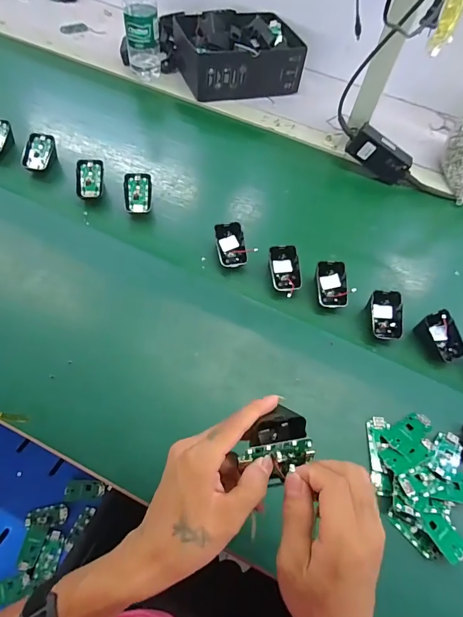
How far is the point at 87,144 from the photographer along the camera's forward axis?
69.4cm

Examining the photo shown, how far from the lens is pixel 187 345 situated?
0.497 m

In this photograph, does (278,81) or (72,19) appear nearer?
(278,81)

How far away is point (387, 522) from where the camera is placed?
0.410 meters

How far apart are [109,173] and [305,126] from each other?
1.367 ft

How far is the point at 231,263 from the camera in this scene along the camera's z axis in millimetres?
564

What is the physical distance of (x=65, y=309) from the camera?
1.659 ft

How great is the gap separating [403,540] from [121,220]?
23.26 inches

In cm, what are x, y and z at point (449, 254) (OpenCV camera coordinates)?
(44.5, -10.8, 76.5)

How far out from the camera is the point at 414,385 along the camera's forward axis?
19.67 inches

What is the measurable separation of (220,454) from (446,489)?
306 millimetres

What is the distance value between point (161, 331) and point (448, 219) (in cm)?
61.1

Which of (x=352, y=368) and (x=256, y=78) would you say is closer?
(x=352, y=368)

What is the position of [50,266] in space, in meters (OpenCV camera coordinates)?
(-0.271, -0.062, 0.542)

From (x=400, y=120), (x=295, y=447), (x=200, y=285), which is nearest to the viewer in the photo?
(x=295, y=447)

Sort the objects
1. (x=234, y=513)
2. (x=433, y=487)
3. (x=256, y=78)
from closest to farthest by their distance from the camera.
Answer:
(x=234, y=513)
(x=433, y=487)
(x=256, y=78)

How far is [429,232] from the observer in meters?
0.756

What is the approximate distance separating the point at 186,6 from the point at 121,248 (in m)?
0.726

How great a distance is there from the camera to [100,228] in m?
0.597

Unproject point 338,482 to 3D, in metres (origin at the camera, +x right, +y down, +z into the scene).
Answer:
(0.075, 0.123, 0.254)

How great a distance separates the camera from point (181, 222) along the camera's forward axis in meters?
0.619

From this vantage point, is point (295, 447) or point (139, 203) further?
point (139, 203)

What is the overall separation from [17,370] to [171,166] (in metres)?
0.451
